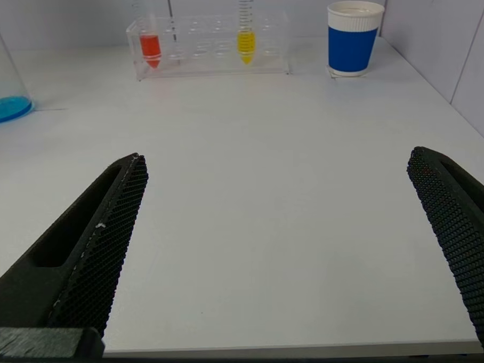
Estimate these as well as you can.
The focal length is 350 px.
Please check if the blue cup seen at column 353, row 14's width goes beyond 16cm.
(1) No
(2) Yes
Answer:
1
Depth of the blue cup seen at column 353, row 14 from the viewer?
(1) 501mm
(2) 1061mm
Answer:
1
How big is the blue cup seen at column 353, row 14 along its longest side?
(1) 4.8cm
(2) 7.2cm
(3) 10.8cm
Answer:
3
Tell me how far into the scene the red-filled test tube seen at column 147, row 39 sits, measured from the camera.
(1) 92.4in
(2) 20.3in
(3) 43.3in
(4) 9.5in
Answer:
2
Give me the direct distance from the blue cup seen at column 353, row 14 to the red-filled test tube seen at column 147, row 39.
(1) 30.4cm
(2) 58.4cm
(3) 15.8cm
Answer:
1
